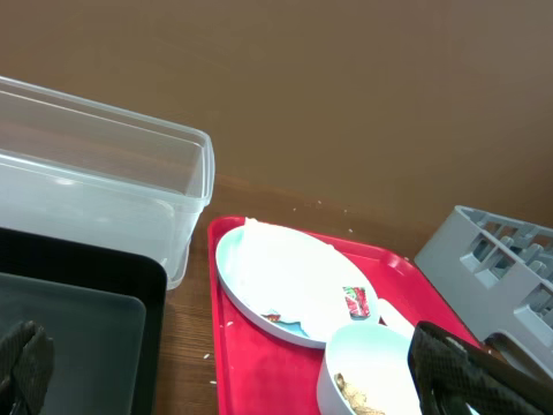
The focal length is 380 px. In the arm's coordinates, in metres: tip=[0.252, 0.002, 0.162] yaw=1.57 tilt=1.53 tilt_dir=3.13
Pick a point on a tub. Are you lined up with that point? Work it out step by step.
Tub: at (35, 150)
Going straight down, the gripper lands: below the image
Gap right in the image: about -0.205 m
Gap up in the image: about 0.364 m
Image right, in the arm's axes = (cos(yaw), sin(yaw)) = (cos(1.57), sin(1.57)) = (0.001, 1.000)
Image up, in the arm's axes = (-sin(yaw), cos(yaw)) = (-1.000, 0.001)
Move = gap right * image right + gap up * image up = -0.205 * (0.001, 1.000) + 0.364 * (-1.000, 0.001) = (-0.364, -0.205) m
New position = tip + move = (0.252, 0.002) + (-0.364, -0.205) = (-0.112, -0.203) m
Length of the move = sqrt((-0.364)^2 + (-0.205)^2) = 0.418 m
Lined up (within 0.02 m)? 0.418 >= 0.02, so no
